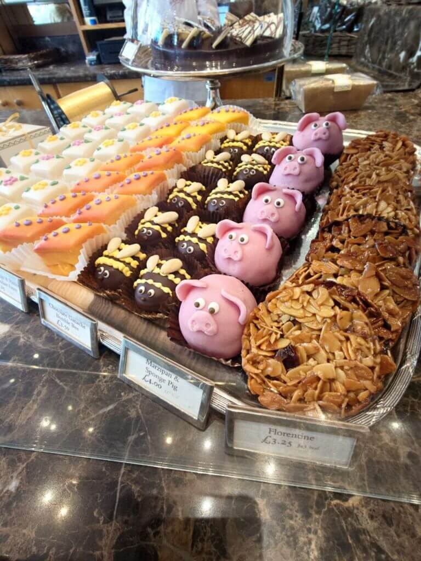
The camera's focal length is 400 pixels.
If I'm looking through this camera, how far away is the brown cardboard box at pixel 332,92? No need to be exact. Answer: 734 millimetres
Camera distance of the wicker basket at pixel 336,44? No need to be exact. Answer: 1097 millimetres
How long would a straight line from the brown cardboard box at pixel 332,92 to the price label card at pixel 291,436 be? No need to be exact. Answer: 656 millimetres
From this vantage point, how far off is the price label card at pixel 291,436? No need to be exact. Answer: 294 millimetres
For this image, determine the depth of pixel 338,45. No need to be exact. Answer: 1101 millimetres
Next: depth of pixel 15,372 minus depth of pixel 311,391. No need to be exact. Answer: 88 millimetres
